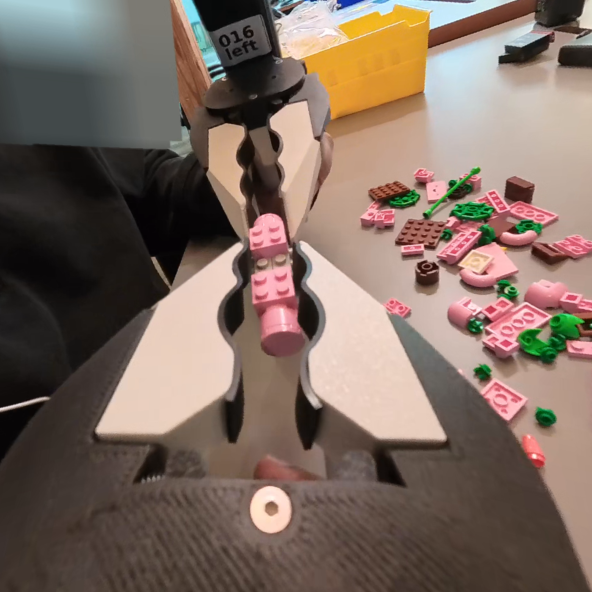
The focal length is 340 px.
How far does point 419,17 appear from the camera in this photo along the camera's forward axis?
0.50m

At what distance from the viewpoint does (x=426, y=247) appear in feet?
0.91

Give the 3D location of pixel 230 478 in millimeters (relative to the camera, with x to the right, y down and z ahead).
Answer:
(-37, 97, 188)

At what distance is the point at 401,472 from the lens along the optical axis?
0.205 feet

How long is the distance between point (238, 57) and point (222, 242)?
0.584 ft

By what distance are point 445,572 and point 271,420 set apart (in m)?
0.17

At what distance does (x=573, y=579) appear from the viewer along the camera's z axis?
2.06 inches

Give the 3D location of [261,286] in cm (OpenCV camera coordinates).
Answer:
(-1.4, -0.4, 13.2)

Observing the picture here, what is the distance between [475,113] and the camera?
1.397ft

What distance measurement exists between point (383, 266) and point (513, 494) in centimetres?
22.4

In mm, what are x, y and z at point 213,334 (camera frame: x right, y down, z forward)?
(-22, 10, 86)

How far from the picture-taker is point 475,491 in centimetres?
6.0

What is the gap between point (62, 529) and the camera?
4.8cm

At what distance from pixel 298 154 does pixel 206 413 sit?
6.14 inches

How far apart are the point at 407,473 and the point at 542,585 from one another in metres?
0.02

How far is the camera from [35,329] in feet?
0.72

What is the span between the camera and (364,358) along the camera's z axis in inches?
3.23
